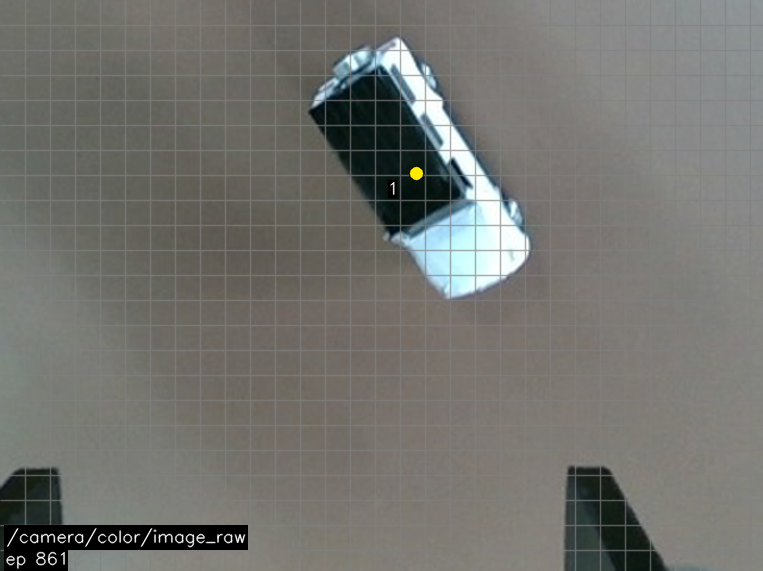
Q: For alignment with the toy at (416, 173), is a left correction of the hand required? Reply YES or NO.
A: NO
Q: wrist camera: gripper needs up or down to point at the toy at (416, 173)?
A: up
